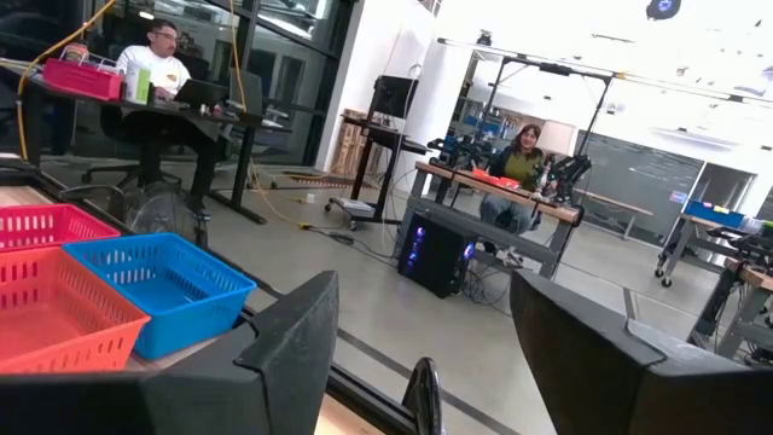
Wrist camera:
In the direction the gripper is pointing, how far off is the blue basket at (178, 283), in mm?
About 307 millimetres.

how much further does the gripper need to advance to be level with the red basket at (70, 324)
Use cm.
About 20 centimetres.

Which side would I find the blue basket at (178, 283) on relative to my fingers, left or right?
I'd say left.

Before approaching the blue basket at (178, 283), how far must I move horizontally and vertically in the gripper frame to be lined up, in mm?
You'd move 265 millimetres left and 178 millimetres down.

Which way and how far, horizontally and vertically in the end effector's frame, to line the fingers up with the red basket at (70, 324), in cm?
Move the gripper 30 centimetres left and 16 centimetres down.

